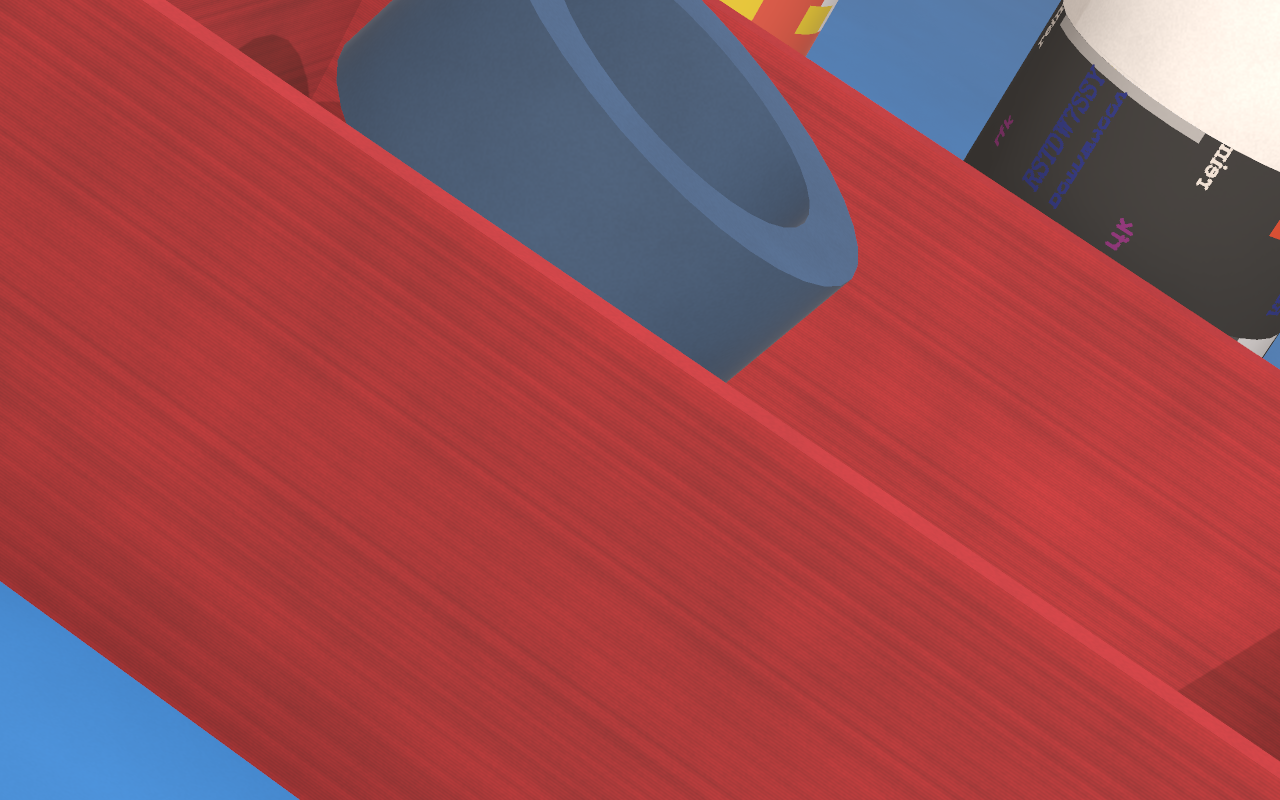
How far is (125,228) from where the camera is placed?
0.62 meters

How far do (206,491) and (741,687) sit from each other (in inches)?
4.38

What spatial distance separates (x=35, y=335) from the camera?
0.64 meters

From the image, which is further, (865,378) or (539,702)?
(865,378)

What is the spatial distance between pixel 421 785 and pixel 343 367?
0.270 ft

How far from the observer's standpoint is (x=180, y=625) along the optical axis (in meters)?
0.64

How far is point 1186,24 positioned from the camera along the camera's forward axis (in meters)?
0.75

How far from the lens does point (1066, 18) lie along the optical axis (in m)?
0.78

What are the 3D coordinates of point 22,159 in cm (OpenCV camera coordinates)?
(-11.7, -4.6, 62.6)

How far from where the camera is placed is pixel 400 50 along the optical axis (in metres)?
0.66

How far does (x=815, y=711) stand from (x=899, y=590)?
29mm

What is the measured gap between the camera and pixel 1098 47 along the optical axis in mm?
767

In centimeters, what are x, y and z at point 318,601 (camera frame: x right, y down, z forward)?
(-6.1, 3.8, 62.7)

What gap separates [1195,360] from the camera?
29.69 inches

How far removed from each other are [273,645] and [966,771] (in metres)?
0.14

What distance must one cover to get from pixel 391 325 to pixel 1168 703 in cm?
15.7

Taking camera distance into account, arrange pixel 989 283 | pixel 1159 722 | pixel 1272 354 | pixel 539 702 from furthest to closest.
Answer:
pixel 1272 354, pixel 989 283, pixel 539 702, pixel 1159 722

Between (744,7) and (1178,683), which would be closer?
(1178,683)

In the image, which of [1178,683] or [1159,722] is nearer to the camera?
[1159,722]

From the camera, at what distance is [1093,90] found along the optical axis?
0.77 meters

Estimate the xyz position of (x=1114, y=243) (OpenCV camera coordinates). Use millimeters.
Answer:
(111, -36, 768)

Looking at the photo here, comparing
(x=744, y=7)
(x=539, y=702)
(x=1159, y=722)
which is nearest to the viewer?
(x=1159, y=722)

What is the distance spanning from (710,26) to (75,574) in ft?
0.61
